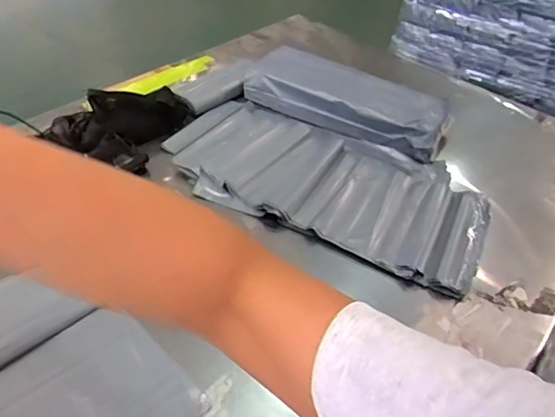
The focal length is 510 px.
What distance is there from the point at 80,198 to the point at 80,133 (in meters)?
1.222

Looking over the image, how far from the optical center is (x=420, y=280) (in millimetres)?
1144

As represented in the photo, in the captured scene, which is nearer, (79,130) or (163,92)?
(79,130)

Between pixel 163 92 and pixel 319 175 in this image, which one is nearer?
pixel 319 175

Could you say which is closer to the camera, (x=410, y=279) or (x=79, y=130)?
(x=410, y=279)

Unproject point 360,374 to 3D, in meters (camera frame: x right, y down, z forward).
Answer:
(0.041, 0.082, 0.250)

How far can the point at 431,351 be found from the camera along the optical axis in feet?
0.848

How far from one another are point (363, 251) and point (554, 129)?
116.4 centimetres

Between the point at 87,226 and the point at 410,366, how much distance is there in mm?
173

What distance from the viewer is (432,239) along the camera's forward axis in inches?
47.23

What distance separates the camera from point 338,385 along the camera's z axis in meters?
0.253

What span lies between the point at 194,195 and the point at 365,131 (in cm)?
57.8

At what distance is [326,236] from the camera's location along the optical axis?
3.939 ft

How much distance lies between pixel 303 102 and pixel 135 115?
1.701ft

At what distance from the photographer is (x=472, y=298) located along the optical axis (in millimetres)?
1113

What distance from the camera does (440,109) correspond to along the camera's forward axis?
1485mm

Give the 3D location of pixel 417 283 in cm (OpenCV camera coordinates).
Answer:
(31.6, 16.9, 114.7)

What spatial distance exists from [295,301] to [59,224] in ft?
0.423

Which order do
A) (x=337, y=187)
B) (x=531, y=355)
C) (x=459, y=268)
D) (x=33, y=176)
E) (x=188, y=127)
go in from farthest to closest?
(x=188, y=127), (x=337, y=187), (x=459, y=268), (x=531, y=355), (x=33, y=176)

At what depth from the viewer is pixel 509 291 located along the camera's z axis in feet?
3.814

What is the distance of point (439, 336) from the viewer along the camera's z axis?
1064 mm

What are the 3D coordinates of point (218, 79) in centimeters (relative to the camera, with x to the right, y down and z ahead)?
(-19.1, -41.7, 163.7)

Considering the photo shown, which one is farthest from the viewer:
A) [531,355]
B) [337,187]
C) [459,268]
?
[337,187]
